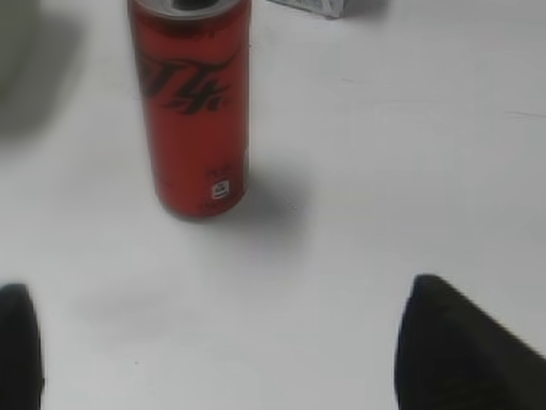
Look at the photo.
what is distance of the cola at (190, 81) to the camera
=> 339 mm
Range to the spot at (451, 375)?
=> 102 mm
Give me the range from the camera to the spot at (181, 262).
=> 401 mm
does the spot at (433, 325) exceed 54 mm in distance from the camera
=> yes
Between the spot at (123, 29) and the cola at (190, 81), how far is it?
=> 223 mm
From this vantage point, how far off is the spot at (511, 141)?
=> 461 mm
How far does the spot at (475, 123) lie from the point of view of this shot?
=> 470 mm
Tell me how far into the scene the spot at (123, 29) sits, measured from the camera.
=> 536 mm
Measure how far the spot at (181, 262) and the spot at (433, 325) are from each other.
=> 304 mm
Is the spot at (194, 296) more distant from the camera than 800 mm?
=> no
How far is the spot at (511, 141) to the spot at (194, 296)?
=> 226 mm
